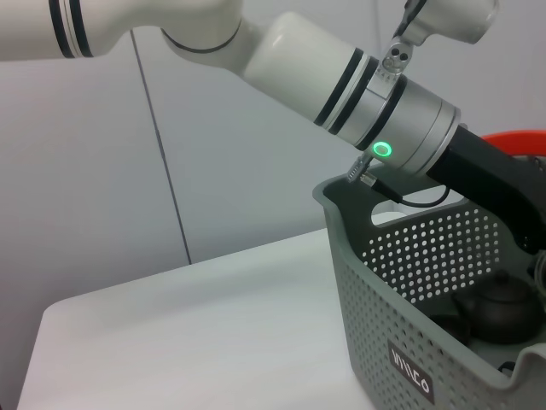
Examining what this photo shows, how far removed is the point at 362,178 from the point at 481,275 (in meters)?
0.191

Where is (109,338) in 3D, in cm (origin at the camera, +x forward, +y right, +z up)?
(64.3, -20.8, -16.2)

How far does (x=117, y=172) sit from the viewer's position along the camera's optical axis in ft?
2.593

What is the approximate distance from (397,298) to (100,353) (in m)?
0.416

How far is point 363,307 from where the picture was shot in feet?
1.339

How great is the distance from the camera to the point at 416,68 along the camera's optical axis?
78.3 cm

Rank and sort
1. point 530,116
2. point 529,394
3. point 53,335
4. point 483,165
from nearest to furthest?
1. point 529,394
2. point 483,165
3. point 53,335
4. point 530,116

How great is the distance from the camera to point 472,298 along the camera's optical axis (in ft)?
1.717

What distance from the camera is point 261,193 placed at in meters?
0.850

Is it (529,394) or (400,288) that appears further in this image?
(400,288)

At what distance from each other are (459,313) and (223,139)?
0.439 metres

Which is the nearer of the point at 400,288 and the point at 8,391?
the point at 400,288

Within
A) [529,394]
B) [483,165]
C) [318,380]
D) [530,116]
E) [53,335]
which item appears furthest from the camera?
[530,116]

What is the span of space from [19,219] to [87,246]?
105 millimetres

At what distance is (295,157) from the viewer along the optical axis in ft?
2.757

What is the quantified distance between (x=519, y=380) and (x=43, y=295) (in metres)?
0.773

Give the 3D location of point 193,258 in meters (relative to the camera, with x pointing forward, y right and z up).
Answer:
(0.865, -0.143, -0.085)

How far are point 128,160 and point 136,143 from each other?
0.029 meters

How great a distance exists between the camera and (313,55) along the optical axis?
0.367 metres

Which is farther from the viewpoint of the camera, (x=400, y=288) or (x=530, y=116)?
(x=530, y=116)

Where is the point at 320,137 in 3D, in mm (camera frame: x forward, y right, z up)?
(837, 68, 113)

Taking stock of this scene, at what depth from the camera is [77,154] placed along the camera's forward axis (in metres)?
0.769

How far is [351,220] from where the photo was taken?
0.497 metres
